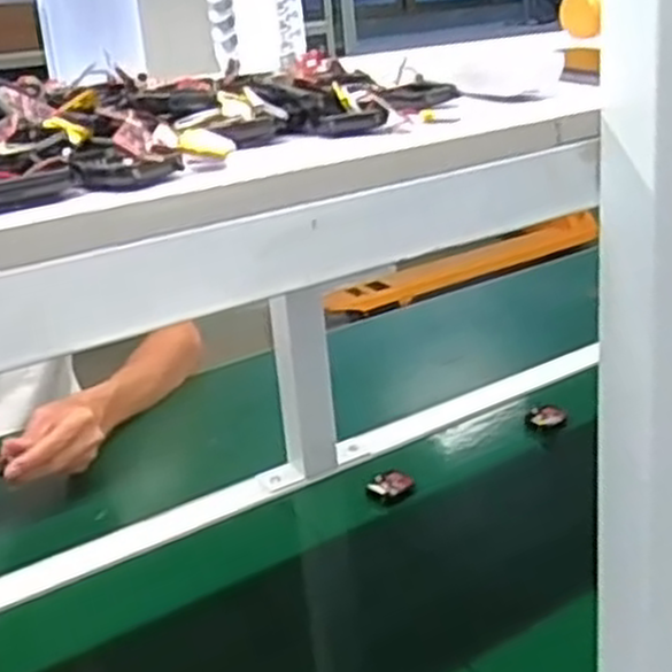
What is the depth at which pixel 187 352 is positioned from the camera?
1.206 meters

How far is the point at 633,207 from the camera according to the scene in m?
0.477

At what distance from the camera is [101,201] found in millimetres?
373

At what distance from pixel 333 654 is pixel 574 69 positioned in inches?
28.95

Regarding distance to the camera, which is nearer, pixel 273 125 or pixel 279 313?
pixel 273 125

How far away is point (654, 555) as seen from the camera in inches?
21.79

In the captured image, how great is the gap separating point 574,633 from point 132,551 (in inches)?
16.12

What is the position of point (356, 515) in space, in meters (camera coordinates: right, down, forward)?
(0.023, 0.182, 0.960)

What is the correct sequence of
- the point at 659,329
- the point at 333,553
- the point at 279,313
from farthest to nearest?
the point at 333,553 → the point at 279,313 → the point at 659,329

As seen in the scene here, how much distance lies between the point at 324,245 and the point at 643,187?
0.582 ft

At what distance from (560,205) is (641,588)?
24.7 centimetres

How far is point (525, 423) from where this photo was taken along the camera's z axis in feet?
3.230

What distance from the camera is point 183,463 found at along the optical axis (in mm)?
1165

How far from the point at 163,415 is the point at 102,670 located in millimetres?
295

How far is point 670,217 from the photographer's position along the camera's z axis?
47.5 centimetres

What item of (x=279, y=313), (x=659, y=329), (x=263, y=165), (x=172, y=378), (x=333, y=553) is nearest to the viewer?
(x=263, y=165)

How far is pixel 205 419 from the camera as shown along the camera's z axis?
1162 millimetres

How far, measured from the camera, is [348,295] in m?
2.868

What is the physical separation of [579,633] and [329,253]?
0.411 m

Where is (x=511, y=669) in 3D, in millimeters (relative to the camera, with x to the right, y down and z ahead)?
(129, 243, 683)

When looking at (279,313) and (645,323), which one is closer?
(645,323)

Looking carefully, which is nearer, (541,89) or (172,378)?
(541,89)

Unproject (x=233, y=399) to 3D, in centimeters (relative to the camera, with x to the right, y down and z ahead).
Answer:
(-12.5, 7.7, 116.3)
